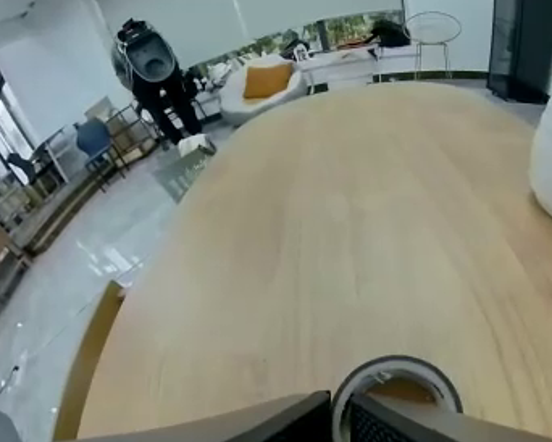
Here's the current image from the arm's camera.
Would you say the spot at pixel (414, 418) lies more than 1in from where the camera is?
yes

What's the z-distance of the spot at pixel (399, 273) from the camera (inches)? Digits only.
5.3

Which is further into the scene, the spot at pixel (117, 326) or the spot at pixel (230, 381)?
spot at pixel (117, 326)

